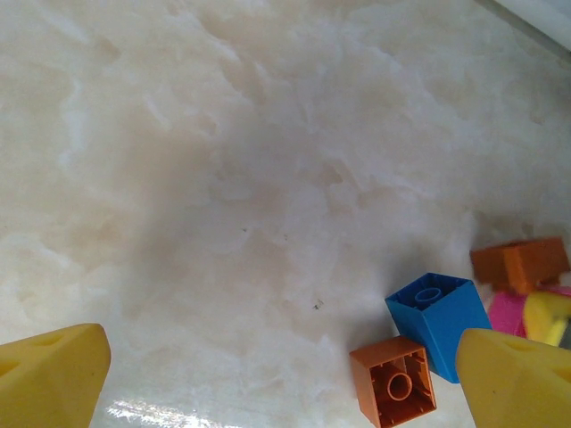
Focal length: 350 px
need distance the blue brick near x=436, y=322 to the point at x=525, y=176
a. 4.8 inches
b. 20.8 inches
c. 10.0 inches
d. 2.3 inches
-> a. 4.8 inches
What depth does the camera see the blue brick near x=436, y=322 at?
a. 6.3 inches
b. 3.5 inches
-> a. 6.3 inches
I'm trying to tell which is farther from the camera, the point at x=18, y=316 or the point at x=266, y=21.
a. the point at x=18, y=316
b. the point at x=266, y=21
-> b. the point at x=266, y=21
